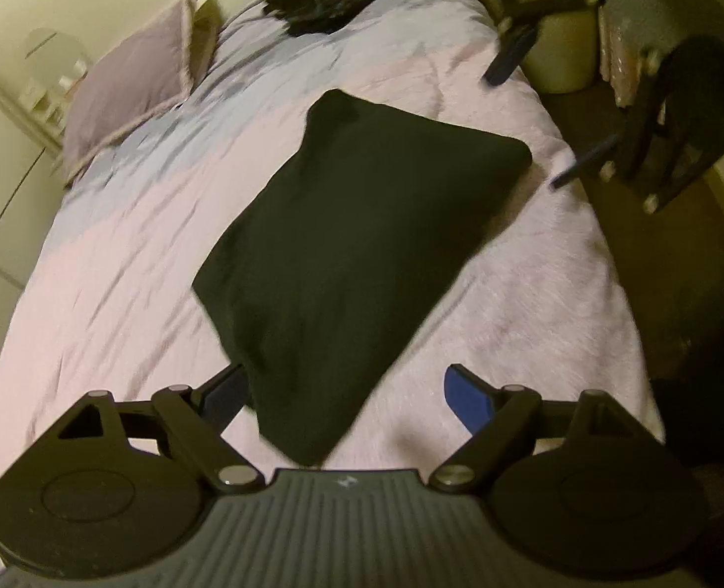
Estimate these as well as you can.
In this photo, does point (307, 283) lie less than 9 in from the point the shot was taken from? no
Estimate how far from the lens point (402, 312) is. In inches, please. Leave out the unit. 11.3
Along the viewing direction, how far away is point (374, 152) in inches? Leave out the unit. 14.5
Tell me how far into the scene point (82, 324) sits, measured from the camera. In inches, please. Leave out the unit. 21.3
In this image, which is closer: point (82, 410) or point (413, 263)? point (82, 410)
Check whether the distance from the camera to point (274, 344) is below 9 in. no
